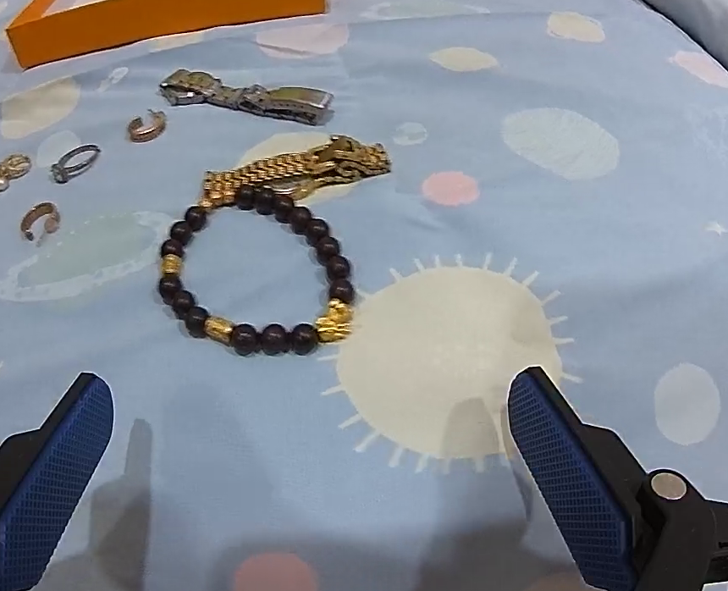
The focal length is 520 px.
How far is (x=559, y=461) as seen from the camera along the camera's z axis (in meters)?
0.093

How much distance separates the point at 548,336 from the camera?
144mm

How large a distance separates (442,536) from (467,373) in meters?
0.044

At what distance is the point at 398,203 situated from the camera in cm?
17.7

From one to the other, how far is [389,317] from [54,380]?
10.4 centimetres

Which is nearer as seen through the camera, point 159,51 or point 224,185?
point 224,185

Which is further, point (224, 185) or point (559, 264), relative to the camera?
point (224, 185)

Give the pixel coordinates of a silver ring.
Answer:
(74, 162)

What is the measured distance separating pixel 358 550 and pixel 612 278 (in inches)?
4.33

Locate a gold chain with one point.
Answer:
(297, 168)

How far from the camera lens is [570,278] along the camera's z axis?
156mm

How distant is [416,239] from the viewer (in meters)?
0.168

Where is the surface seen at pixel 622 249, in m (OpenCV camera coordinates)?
(0.087, -0.013, 0.161)

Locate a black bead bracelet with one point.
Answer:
[256,272]

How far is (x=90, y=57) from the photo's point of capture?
0.269 metres

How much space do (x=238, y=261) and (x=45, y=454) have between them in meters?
0.098

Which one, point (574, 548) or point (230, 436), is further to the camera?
point (230, 436)

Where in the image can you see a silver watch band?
[248,94]

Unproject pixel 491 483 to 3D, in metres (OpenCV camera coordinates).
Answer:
(0.032, 0.047, 0.122)

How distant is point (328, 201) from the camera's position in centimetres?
18.0

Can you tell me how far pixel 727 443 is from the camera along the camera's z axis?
0.120 metres
